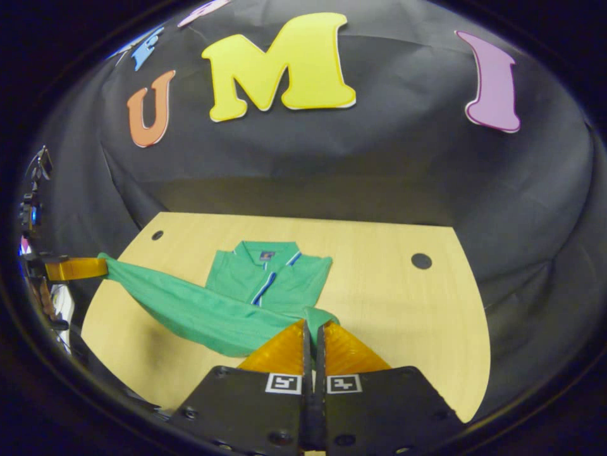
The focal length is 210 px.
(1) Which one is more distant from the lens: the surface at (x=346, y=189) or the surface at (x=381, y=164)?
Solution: the surface at (x=346, y=189)
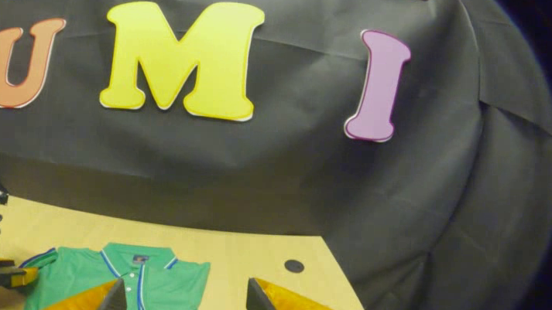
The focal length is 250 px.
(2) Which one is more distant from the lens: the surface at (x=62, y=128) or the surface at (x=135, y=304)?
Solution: the surface at (x=62, y=128)
